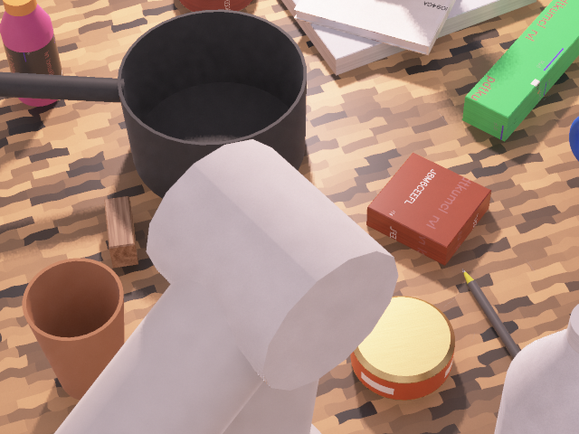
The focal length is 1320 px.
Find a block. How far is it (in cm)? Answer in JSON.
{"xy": [120, 231], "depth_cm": 115.4}
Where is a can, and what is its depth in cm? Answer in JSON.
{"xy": [406, 351], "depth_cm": 106.5}
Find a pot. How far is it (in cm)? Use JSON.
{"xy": [194, 91], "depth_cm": 129.5}
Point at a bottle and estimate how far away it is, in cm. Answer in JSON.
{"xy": [30, 42], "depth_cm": 122.7}
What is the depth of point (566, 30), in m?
1.294
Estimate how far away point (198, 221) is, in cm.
67.2
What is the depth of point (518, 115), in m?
1.247
